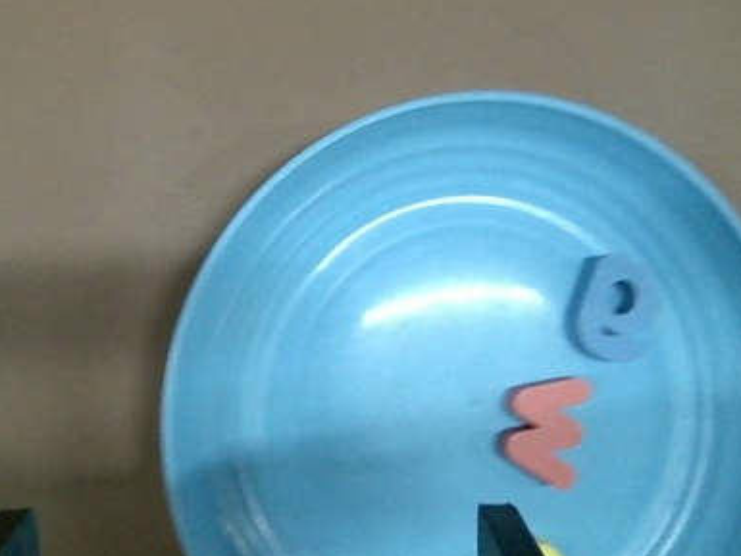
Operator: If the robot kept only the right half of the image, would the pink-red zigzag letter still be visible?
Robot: yes
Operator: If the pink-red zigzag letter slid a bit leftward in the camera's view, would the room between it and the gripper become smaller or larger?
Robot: smaller
